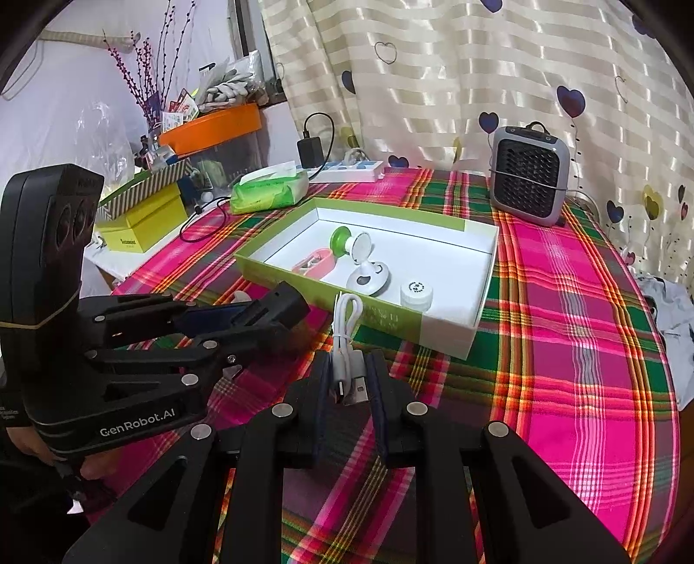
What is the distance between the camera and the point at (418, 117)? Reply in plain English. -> The estimated depth of the point at (418, 117) from the camera is 436mm.
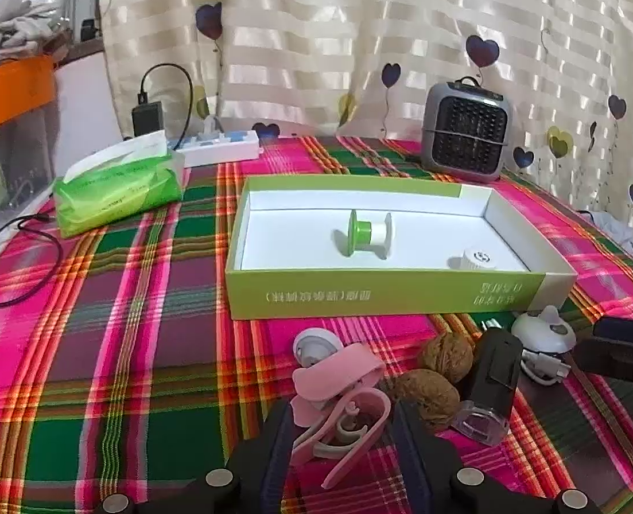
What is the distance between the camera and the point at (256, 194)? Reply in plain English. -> The estimated depth of the point at (256, 194) from the camera is 309mm.
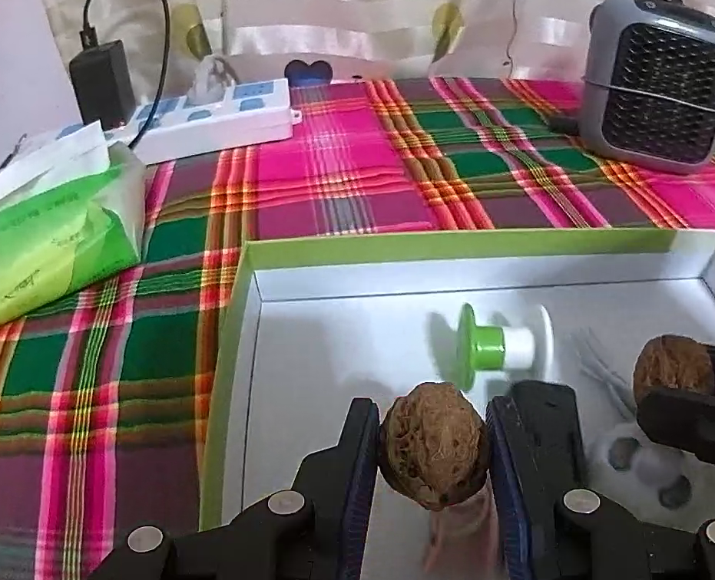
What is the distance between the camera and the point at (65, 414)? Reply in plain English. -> The estimated depth of the point at (65, 414) from the camera is 175mm.
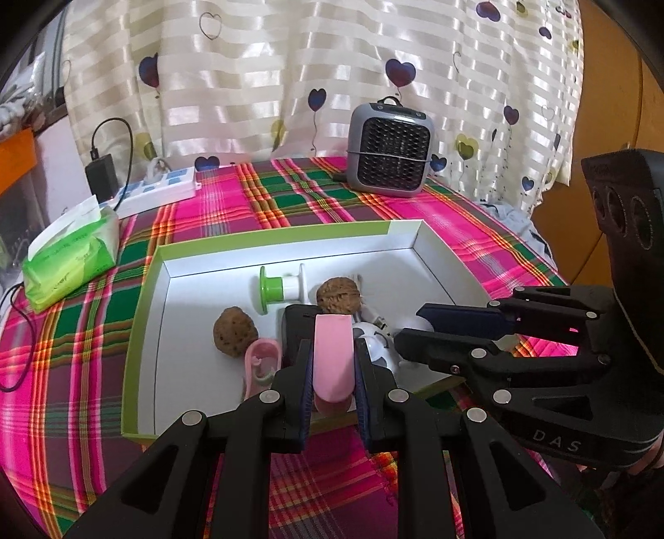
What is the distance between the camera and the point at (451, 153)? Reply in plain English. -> The estimated depth of the point at (451, 153) from the camera is 518mm.
